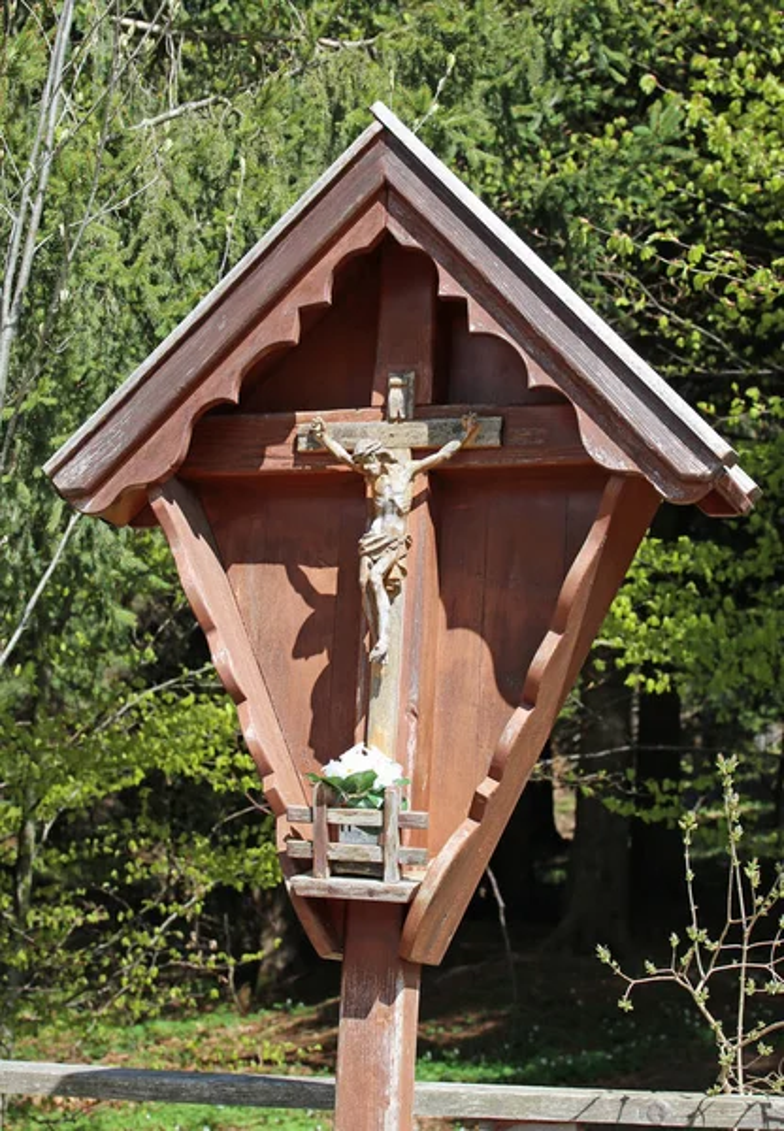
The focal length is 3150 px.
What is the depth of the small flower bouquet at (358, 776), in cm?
747.3
